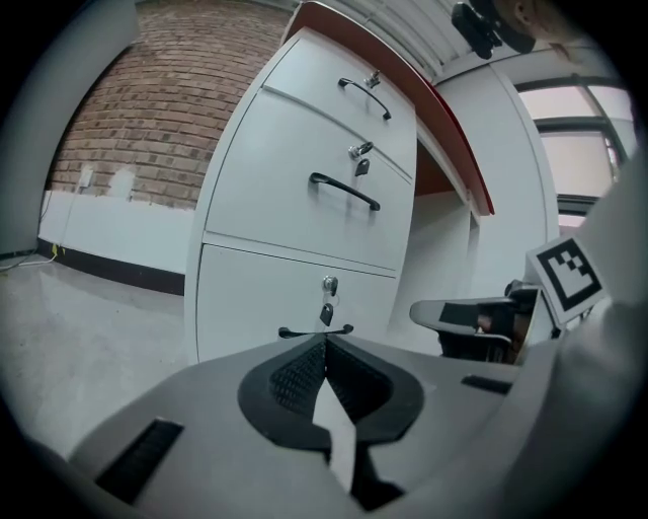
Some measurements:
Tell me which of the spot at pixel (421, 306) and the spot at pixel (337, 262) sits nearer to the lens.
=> spot at pixel (421, 306)
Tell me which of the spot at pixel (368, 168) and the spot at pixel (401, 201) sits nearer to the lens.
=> spot at pixel (368, 168)
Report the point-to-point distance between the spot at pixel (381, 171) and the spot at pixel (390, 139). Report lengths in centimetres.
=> 7.9
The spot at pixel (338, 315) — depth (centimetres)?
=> 21.3
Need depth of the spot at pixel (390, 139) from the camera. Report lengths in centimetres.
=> 22.2
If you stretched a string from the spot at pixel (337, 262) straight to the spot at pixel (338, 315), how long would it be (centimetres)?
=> 8.0
